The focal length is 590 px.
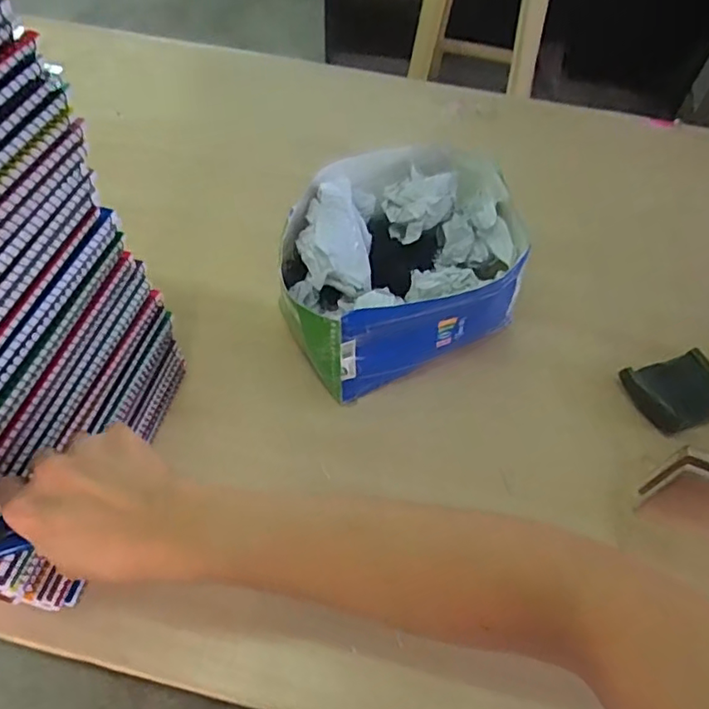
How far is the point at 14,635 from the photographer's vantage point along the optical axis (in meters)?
0.504

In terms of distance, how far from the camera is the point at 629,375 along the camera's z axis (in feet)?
1.989

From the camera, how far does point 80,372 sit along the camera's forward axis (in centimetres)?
43.0

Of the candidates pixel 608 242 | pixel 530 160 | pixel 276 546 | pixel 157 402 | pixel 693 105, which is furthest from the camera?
pixel 693 105

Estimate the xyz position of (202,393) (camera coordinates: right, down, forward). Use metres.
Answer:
(-0.158, 0.041, 0.611)

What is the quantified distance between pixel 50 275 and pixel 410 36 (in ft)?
6.737

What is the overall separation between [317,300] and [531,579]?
16.01 inches

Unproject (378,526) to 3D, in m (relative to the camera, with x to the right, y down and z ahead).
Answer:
(0.012, 0.087, 0.298)

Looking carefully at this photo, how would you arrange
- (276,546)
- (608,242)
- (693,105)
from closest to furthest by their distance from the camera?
(276,546) → (608,242) → (693,105)

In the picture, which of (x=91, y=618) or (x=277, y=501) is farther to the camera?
(x=91, y=618)

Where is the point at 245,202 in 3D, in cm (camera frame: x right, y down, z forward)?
(-14.3, -19.8, 76.9)

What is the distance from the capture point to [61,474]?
12.31 inches

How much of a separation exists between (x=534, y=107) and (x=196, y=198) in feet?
1.641

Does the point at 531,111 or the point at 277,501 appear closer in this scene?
the point at 277,501

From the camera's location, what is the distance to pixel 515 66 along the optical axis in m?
1.904

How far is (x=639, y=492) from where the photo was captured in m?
0.552

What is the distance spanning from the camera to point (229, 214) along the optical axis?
0.755 meters

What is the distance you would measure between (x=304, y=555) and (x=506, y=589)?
10.1 cm

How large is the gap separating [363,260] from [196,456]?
25.1cm

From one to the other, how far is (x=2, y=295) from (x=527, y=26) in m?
1.941

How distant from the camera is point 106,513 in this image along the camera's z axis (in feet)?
0.986

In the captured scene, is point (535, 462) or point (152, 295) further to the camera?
point (535, 462)

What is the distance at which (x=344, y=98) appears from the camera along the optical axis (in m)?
0.830
